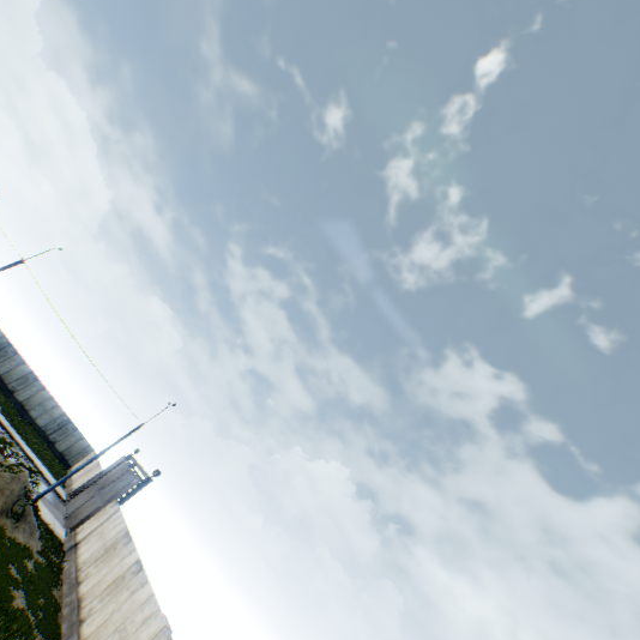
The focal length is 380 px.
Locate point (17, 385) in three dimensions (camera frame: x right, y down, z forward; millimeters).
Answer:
(-34479, 7558, 43267)

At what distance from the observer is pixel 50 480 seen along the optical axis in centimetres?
3367

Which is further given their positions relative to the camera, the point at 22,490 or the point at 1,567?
the point at 22,490

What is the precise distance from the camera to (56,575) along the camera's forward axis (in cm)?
2020

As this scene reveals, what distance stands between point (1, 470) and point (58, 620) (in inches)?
319

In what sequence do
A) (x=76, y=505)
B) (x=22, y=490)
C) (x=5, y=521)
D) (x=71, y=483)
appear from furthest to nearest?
(x=71, y=483)
(x=76, y=505)
(x=22, y=490)
(x=5, y=521)

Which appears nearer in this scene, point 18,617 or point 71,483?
point 18,617

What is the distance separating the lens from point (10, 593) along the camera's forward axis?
1452 cm

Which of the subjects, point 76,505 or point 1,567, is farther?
point 76,505

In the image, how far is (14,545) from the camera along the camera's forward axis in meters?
17.7

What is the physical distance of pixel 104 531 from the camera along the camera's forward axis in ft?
76.5

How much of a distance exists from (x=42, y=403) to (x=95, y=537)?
28274 millimetres

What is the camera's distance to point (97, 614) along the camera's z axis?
52.4ft

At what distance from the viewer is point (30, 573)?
1766cm

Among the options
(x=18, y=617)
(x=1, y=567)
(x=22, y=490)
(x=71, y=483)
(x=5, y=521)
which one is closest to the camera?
(x=18, y=617)

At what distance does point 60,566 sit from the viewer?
2094 cm

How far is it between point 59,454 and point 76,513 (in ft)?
61.6

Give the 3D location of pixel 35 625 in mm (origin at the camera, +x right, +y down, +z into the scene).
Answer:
(-11311, 12135, 14885)

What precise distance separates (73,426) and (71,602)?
33022 mm

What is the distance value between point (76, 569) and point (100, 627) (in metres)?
7.22

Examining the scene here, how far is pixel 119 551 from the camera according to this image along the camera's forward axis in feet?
65.6

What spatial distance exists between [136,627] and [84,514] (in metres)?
18.3

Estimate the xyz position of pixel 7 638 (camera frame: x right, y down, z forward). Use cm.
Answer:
(-997, 1017, 1195)
